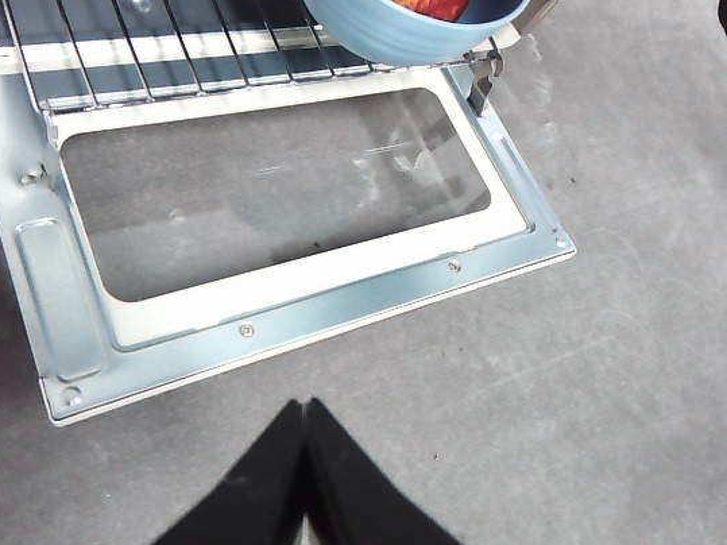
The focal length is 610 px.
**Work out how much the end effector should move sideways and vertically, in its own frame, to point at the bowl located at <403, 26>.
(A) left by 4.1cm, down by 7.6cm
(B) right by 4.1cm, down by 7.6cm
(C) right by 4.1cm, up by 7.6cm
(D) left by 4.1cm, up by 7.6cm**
(C) right by 4.1cm, up by 7.6cm

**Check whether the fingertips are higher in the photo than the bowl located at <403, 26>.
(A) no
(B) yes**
(A) no

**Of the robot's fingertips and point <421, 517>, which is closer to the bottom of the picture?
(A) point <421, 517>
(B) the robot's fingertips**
(A) point <421, 517>

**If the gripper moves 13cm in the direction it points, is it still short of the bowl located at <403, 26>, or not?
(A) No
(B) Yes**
(B) Yes

